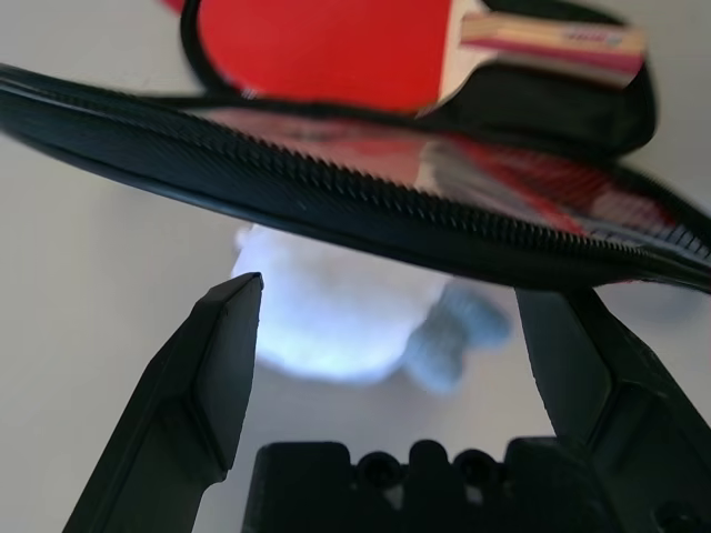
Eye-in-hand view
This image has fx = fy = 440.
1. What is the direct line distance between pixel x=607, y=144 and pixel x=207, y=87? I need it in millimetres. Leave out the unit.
219
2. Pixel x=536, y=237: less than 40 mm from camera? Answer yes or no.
No.
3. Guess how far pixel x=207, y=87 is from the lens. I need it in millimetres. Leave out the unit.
239
